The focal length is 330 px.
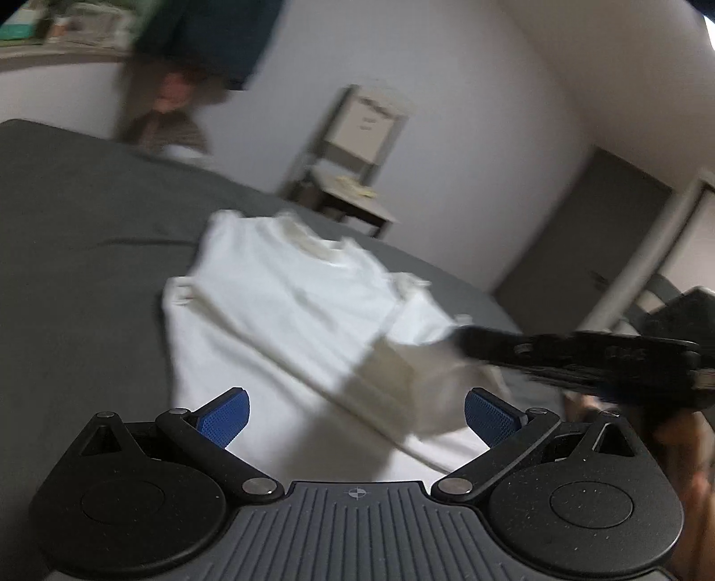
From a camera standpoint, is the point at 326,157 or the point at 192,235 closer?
the point at 192,235

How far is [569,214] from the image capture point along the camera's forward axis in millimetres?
2293

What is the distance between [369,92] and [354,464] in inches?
70.15

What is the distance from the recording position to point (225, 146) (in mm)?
1483

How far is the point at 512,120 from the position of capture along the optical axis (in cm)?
183.3

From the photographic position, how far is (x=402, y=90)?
5.103ft

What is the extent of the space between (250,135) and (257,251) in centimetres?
141.1

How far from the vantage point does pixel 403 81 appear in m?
1.521

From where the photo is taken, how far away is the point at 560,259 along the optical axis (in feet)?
7.568

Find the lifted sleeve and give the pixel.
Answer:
(416, 358)

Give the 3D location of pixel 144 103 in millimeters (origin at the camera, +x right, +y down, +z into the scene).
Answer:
(-945, -943, 1073)

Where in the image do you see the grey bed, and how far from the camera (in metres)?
(81,250), 0.231 metres

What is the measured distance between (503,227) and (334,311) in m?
2.416

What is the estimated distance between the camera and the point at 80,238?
0.239 metres

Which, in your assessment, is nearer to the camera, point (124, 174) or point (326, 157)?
point (124, 174)

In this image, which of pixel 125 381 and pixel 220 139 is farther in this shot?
pixel 220 139

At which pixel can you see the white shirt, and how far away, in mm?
[286, 313], 362 mm

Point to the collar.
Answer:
[320, 244]

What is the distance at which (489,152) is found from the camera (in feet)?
6.397

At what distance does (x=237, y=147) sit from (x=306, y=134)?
1.212 feet

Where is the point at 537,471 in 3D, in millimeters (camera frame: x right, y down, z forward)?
(41, 35, 60)
